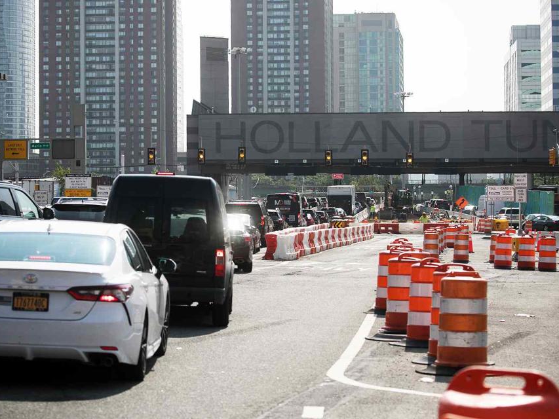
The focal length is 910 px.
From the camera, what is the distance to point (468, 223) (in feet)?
225

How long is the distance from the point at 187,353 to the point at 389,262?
3.55m

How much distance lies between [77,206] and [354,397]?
18.7 metres

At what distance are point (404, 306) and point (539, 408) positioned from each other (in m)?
8.00

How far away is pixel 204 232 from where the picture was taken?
12.7 m

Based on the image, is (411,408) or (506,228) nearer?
(411,408)

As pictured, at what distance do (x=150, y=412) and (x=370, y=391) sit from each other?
2.04 m

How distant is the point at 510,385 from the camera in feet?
27.2

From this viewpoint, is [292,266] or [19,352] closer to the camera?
[19,352]

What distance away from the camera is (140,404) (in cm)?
736

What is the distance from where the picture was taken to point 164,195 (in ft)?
42.3

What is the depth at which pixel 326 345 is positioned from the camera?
10.9m

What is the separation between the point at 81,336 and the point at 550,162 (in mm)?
47618

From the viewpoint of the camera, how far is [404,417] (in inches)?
274

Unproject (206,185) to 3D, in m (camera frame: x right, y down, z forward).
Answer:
(-1.02, -0.34, 12.78)

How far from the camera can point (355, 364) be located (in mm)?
9496

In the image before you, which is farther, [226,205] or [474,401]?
[226,205]

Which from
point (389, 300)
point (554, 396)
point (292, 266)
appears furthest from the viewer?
point (292, 266)

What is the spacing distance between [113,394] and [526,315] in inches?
336

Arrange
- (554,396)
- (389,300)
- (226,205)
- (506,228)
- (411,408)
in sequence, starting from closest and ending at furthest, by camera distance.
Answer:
(554,396) → (411,408) → (389,300) → (226,205) → (506,228)

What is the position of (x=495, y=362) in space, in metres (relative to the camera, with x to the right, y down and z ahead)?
(2.28, 1.62, 9.61)

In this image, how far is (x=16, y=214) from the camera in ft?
59.8

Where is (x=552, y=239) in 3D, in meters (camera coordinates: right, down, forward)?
(7.85, 0.88, 26.24)
